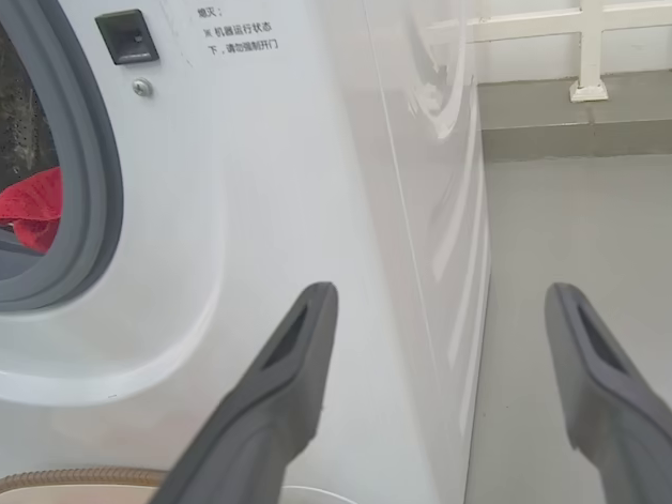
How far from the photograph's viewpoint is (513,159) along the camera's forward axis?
1.085m

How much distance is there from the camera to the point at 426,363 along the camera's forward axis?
1.146 ft

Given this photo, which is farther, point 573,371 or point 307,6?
point 307,6

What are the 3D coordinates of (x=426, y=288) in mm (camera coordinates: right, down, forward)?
(61, 24, 348)

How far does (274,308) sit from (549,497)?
1.255ft

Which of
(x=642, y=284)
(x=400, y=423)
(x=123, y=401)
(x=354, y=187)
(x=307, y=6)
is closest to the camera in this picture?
(x=307, y=6)

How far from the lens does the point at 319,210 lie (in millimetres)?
254

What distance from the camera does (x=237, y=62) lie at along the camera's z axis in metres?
0.221

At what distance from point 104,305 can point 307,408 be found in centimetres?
33.4

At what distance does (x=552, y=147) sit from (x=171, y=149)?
0.931m

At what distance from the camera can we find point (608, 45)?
1.119m

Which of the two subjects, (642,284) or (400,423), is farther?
(642,284)

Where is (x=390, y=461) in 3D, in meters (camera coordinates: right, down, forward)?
(0.039, 0.151, 0.374)

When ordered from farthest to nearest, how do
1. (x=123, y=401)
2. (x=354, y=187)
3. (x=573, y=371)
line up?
1. (x=123, y=401)
2. (x=354, y=187)
3. (x=573, y=371)

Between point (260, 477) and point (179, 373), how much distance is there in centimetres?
31.8

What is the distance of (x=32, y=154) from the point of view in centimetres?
69.8

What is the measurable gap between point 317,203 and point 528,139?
91.4cm

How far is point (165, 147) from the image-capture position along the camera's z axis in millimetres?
284

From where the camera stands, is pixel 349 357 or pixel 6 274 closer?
pixel 349 357

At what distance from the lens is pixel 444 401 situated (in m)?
0.402

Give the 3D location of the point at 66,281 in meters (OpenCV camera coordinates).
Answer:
(-0.176, 0.020, 0.377)

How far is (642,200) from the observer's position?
2.829ft

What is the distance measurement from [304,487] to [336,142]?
31.1cm
